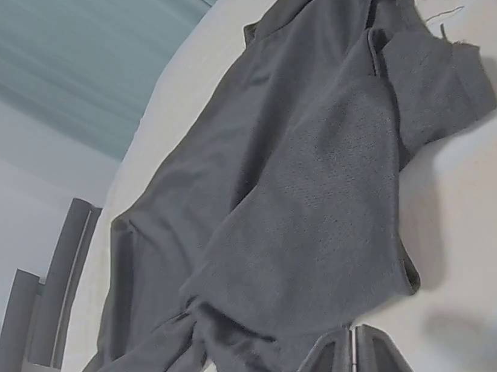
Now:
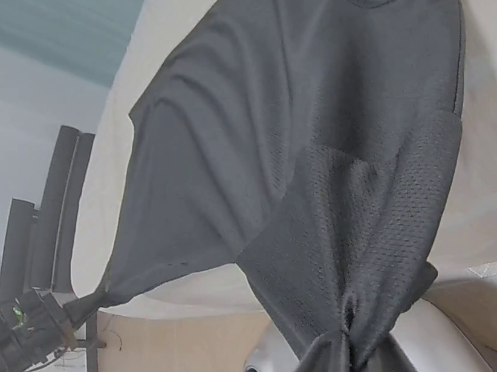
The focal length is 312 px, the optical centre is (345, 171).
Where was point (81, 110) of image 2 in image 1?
[94, 185]
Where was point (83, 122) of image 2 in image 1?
[95, 197]
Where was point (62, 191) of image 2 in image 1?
[69, 268]
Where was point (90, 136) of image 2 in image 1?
[101, 211]
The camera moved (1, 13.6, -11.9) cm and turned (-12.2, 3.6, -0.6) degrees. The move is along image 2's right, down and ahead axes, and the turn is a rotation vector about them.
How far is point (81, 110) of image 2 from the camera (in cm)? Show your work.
In image 1: (94, 185)
Lens distortion: too large to triangulate
Estimated depth ≈ 201.0 cm
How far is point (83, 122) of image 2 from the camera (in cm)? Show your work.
In image 1: (95, 197)
Lens distortion: too large to triangulate
Estimated depth ≈ 200.0 cm
